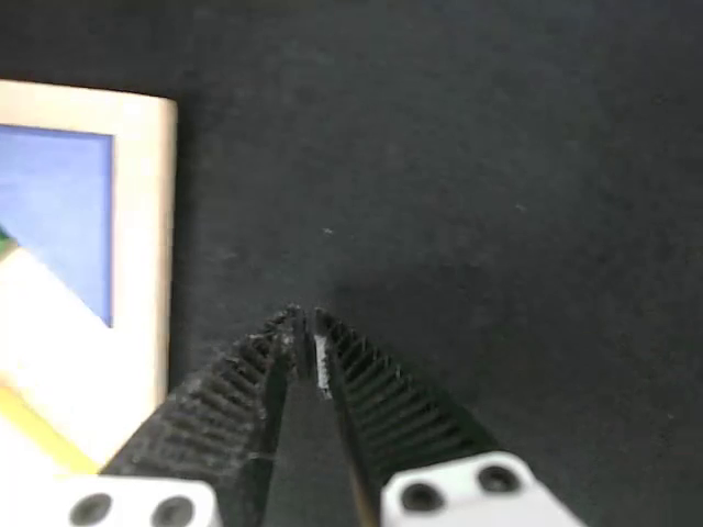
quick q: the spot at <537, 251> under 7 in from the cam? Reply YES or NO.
YES
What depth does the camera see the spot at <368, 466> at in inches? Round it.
3
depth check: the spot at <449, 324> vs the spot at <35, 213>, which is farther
spot at <449, 324>
